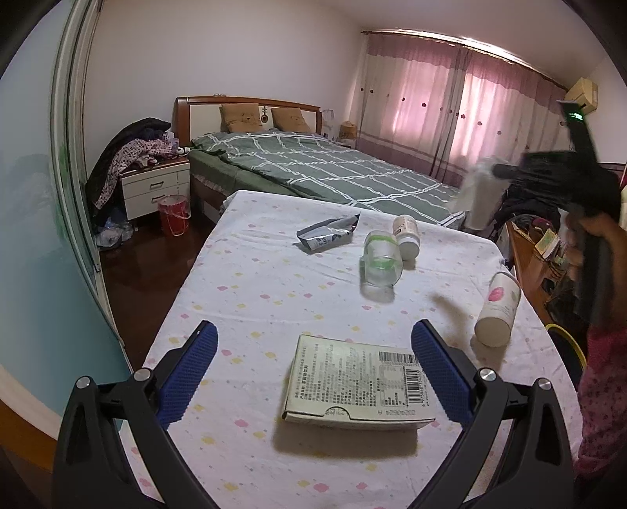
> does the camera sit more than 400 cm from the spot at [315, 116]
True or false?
False.
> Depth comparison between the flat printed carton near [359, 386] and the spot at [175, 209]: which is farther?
The spot at [175, 209].
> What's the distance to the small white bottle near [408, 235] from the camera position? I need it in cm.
37.3 cm.
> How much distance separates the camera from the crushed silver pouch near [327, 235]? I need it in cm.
37.0 cm.
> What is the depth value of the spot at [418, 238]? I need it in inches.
14.6 in.
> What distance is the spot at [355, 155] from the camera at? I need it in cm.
232.6 cm.
